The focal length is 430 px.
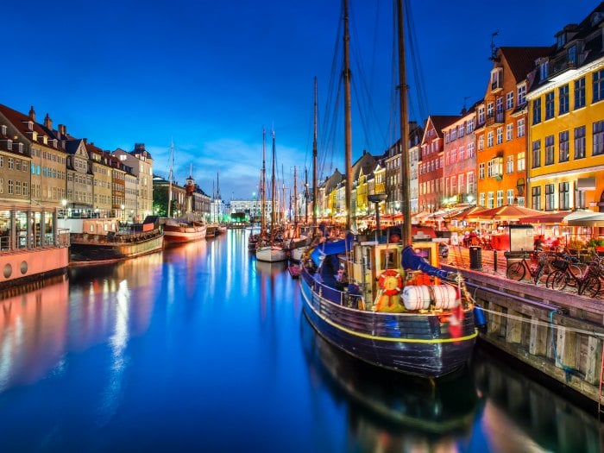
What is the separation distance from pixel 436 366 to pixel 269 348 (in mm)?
8486

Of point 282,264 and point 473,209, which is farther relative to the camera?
point 282,264

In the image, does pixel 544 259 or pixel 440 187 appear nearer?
pixel 544 259

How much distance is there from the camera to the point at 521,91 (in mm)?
34344

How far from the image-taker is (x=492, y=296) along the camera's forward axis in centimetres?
1656

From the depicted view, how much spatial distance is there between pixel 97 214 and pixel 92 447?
71312mm

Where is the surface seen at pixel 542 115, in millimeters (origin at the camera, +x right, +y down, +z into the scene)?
(16945, -7849, 30562)

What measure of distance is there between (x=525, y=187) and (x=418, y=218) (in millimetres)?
14092

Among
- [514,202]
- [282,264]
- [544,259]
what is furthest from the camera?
[282,264]

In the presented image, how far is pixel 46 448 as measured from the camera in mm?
10430

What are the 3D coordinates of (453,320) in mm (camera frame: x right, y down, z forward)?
(4204, 2611, 12031)

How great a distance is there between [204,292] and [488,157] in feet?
90.3

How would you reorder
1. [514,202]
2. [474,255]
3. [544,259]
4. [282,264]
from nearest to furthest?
[544,259], [474,255], [514,202], [282,264]

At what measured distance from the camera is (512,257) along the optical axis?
16.4m

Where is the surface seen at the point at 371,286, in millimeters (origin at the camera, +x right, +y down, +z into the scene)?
(2334, 2000, 14562)

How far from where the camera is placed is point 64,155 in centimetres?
6806

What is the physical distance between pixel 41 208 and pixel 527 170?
123 ft

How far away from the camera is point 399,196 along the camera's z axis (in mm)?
65250

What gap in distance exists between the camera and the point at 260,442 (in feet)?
36.0

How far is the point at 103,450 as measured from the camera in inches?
409

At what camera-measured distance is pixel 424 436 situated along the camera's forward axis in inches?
432

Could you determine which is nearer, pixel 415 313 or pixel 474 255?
pixel 415 313

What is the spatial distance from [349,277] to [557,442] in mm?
8877
